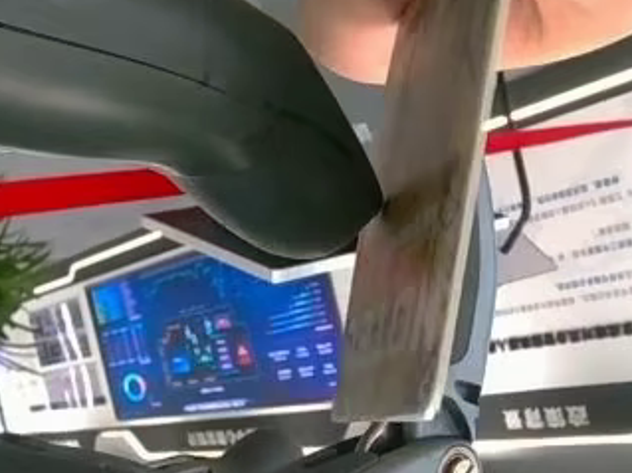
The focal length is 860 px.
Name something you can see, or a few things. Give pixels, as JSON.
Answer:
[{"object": "card", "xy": [430, 171]}]

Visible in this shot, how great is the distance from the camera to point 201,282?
21.211 ft

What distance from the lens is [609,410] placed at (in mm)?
4774

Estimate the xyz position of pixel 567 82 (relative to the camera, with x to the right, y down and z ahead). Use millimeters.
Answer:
(1430, -871, 4823)

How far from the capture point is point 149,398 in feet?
22.96

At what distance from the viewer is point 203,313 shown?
21.286ft

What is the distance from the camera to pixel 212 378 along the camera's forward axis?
21.347ft

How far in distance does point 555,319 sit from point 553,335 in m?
0.10

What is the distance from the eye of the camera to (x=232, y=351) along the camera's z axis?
20.846 ft

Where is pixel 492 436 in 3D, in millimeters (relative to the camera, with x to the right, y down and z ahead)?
(1123, 1272, 5289)

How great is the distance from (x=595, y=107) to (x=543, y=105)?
0.31 meters

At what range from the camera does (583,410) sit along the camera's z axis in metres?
4.87

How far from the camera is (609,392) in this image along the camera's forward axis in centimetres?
476.6
